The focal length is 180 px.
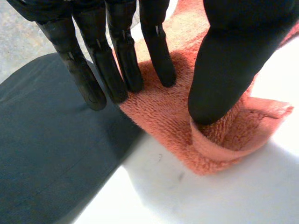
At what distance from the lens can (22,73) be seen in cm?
27.0

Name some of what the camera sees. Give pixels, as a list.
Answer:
- towel (159,116)

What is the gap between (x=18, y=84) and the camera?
9.85 inches

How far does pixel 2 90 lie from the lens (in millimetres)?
271

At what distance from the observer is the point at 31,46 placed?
1.777ft

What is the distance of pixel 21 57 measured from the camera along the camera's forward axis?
54.2 centimetres

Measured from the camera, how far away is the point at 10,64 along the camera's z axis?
1.763ft
